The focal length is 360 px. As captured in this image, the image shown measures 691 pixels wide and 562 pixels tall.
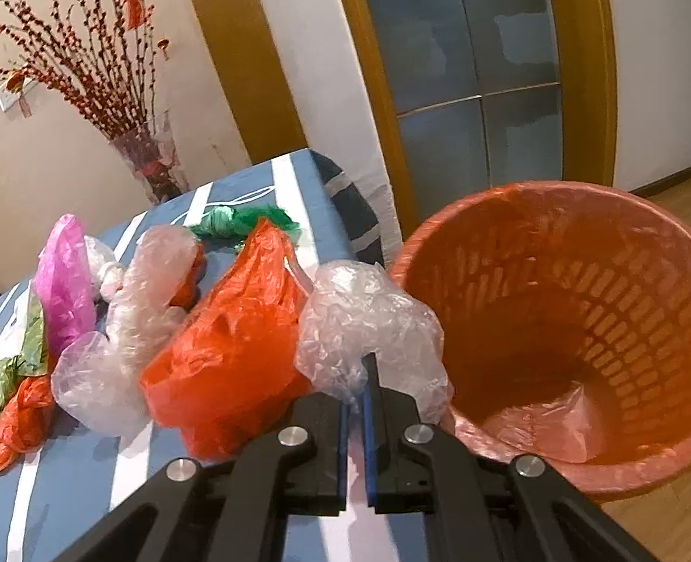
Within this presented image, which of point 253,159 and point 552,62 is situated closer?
point 253,159

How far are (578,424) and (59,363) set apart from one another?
51.1cm

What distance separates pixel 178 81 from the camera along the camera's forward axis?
740mm

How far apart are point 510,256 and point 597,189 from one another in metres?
0.11

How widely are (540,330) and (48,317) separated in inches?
19.25

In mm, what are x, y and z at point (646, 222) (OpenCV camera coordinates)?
(266, -52, 233)

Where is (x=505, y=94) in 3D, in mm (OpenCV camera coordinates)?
(652, -764, 1226)

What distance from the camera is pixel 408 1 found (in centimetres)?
96.2

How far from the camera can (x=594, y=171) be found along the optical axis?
1.24 m

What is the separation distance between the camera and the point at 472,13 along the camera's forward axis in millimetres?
1009

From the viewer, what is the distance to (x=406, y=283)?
0.832 ft

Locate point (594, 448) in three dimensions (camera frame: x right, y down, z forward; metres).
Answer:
(0.290, 0.198, 0.313)

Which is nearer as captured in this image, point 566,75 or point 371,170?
point 371,170

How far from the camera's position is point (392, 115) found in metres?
0.92

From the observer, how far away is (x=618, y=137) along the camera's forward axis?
1121mm

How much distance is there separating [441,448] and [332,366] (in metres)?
0.05

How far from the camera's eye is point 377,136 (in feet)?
3.14

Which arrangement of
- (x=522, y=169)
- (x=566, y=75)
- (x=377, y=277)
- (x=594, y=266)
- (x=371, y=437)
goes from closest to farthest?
(x=371, y=437) < (x=377, y=277) < (x=594, y=266) < (x=566, y=75) < (x=522, y=169)

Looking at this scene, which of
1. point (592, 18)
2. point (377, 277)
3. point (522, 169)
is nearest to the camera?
point (377, 277)

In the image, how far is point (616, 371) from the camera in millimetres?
315

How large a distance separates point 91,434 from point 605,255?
0.47 meters

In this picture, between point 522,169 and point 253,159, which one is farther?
point 522,169

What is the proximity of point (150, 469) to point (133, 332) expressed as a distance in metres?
0.09
